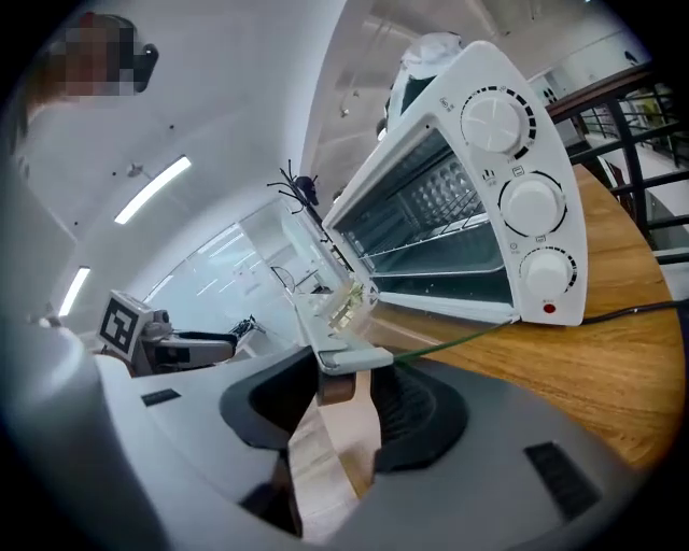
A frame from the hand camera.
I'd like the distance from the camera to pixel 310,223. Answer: ~1.31 metres
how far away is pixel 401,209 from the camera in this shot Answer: ~0.45 metres
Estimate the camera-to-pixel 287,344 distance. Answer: ~2.57 metres
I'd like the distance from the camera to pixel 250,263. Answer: ~2.49 metres
